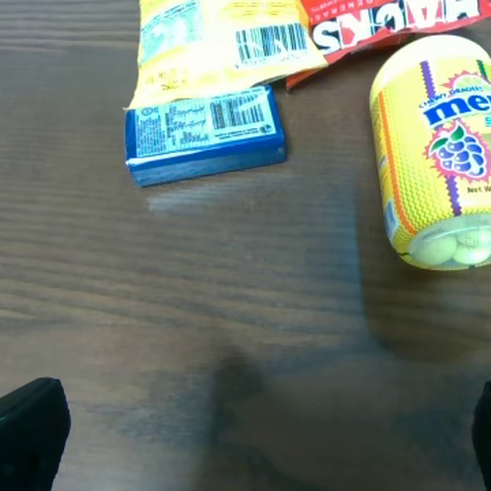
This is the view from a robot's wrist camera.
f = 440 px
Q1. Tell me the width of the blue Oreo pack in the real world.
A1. 3.9 centimetres

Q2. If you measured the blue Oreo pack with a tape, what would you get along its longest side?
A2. 7.5 centimetres

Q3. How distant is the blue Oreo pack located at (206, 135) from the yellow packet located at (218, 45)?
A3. 5.7 centimetres

